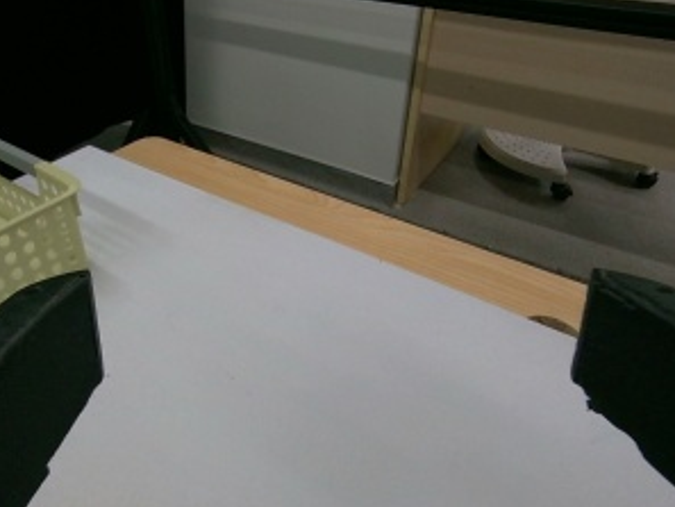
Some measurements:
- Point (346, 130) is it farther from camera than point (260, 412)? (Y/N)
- Y
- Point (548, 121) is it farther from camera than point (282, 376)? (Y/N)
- Y
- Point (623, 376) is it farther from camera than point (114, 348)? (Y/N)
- N
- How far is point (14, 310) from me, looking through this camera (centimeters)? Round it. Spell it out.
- seven centimetres
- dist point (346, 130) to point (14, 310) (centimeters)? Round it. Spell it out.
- one hundred fifty-five centimetres
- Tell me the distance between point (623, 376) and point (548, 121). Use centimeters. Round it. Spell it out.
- one hundred thirty-eight centimetres
